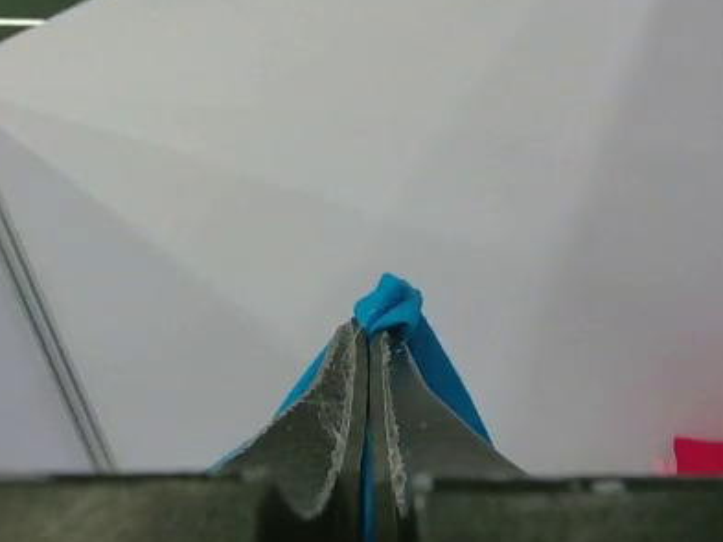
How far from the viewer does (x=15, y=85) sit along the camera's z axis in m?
1.082

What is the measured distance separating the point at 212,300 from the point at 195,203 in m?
0.155

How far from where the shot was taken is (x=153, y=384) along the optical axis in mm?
1206

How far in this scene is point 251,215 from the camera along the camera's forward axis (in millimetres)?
1034

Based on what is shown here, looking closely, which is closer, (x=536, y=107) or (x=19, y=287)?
(x=536, y=107)

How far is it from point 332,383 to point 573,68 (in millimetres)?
793

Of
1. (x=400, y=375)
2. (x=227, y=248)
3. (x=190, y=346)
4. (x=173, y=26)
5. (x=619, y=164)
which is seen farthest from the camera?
(x=190, y=346)

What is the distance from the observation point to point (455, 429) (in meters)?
0.092

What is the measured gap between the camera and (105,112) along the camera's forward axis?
1048 millimetres

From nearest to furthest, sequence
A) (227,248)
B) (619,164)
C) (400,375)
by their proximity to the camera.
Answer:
1. (400,375)
2. (619,164)
3. (227,248)

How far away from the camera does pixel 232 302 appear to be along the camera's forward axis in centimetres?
109.8

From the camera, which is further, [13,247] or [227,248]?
[13,247]

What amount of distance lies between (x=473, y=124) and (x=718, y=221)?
0.310 meters

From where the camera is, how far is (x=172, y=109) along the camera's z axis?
1010 millimetres

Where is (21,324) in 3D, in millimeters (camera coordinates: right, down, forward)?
(-567, 88, 1210)

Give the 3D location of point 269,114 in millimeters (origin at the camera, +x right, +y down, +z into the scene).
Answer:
(-124, -211, 967)

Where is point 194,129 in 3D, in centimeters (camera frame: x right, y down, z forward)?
(-23.6, -20.0, 101.2)

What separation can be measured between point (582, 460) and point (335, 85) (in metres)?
0.603

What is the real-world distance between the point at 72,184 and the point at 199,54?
0.319 metres

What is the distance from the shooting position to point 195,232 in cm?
107.6

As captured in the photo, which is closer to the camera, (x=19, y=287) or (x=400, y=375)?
(x=400, y=375)

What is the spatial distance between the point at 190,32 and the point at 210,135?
0.140 m

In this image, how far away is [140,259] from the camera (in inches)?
44.41
